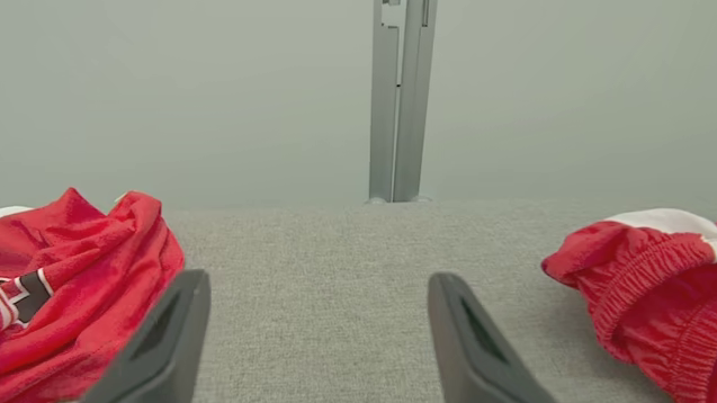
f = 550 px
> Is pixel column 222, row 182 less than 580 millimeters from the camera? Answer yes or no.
no
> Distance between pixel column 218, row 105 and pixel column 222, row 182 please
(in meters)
about 0.108 meters
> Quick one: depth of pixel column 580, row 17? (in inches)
about 28.5 inches
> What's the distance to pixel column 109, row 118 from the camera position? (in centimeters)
about 69.7 centimeters
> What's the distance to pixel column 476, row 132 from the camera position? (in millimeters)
about 772 millimeters
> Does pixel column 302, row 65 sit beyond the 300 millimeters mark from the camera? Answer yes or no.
yes
